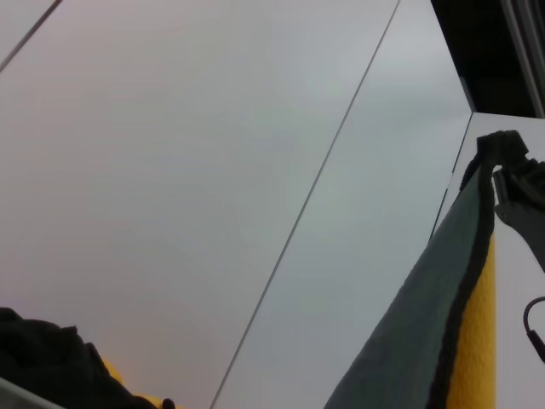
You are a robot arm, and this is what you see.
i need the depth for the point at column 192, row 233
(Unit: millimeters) About 568 mm from the camera.
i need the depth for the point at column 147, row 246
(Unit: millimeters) I'd say 525 mm.
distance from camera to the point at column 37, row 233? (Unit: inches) Roughly 17.2 in from the viewpoint.
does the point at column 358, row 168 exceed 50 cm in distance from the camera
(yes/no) Yes.
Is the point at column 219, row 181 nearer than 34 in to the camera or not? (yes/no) Yes.
